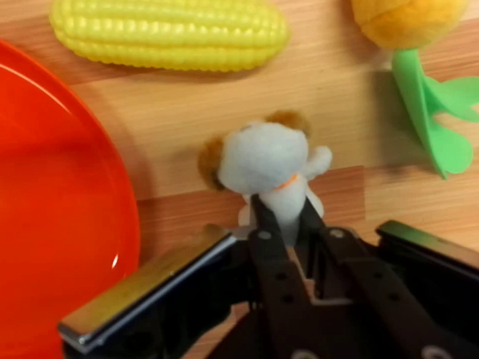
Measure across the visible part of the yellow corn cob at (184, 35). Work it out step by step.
Actual span ≈ 9.1 cm
Opposite edges: (56, 35), (288, 35)
Span in pixels = 288 − 56 = 232 px
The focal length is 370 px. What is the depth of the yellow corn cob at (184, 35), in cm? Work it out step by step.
Depth = focal length × actual span ÷ span in pixels = 370 × 9.1 ÷ 232 = 14.5 cm
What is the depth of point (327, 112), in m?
0.172
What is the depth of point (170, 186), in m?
0.181
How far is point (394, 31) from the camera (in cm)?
13.7
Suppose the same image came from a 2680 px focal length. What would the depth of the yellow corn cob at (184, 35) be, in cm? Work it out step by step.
Depth = focal length × actual span ÷ span in pixels = 2680 × 9.1 ÷ 232 = 105.1 cm
